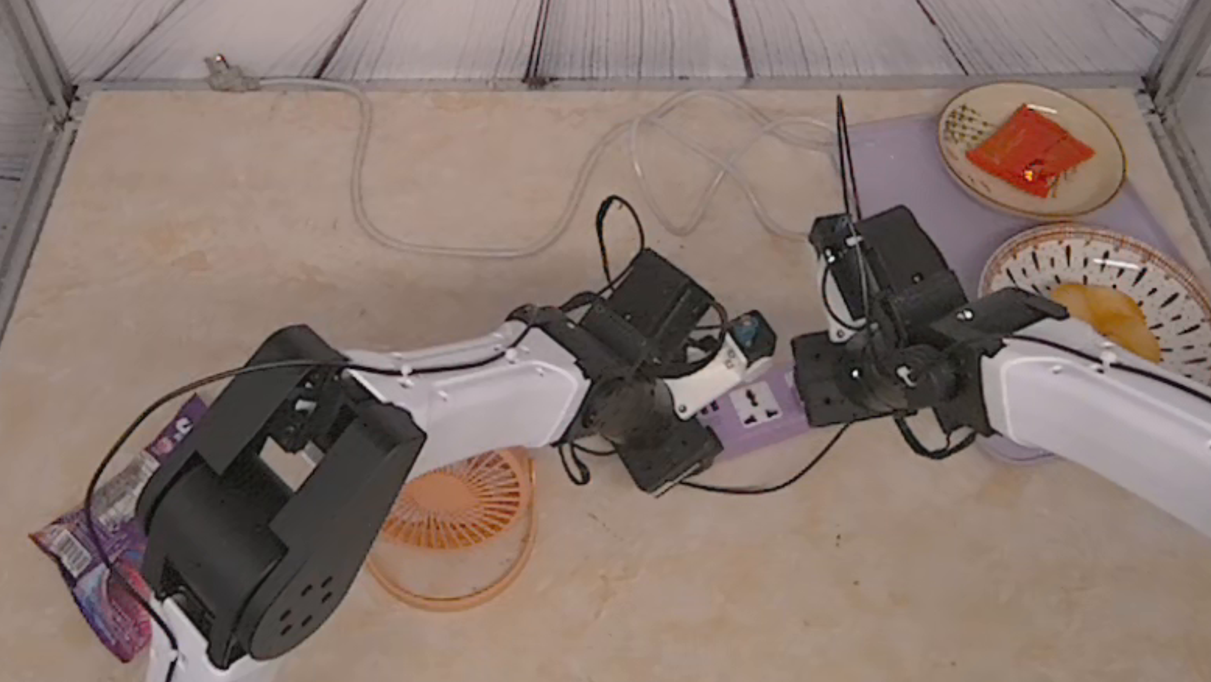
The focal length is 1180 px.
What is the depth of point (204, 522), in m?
0.534
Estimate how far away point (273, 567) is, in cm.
51.7
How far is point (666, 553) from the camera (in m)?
0.908
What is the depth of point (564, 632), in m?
0.875
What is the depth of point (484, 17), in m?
1.206
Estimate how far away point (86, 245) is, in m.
1.112
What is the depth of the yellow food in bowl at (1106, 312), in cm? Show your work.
Edges: (1054, 287), (1157, 338)
True size ≈ 9.4 cm
Size in the image = √((1157 − 1054)² + (338 − 287)²) = 115 px
Distance = focal length × true size / size in the image = 1180 × 9.4 / 115 = 96.5 cm
